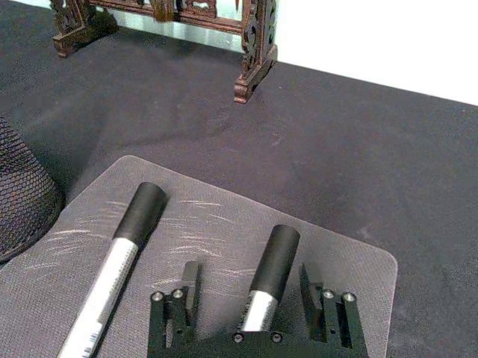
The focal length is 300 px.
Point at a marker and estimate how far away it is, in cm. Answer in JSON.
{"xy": [273, 258], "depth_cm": 17.1}
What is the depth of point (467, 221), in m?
0.212
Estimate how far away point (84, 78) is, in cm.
34.3
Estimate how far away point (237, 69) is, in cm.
35.2
